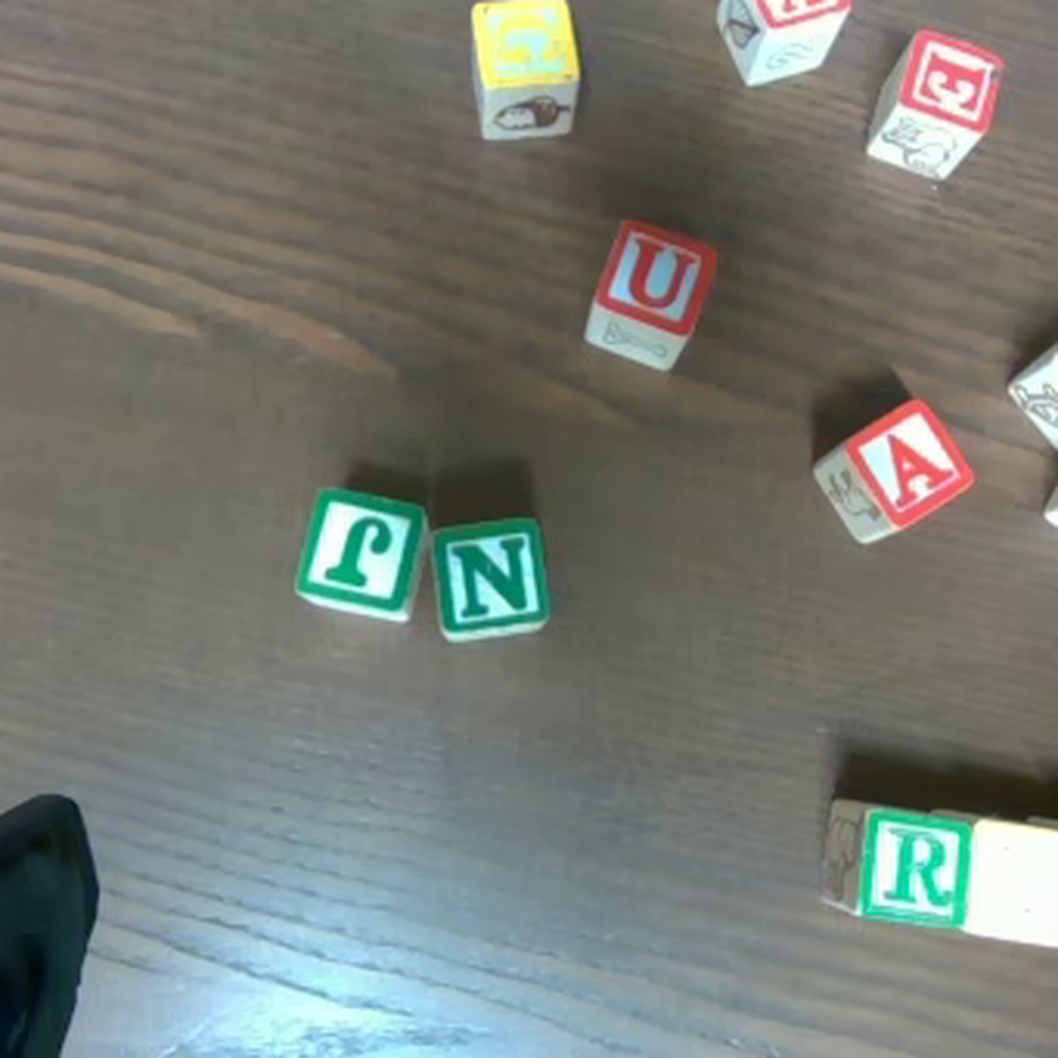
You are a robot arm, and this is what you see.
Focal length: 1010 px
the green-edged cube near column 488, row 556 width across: 28mm
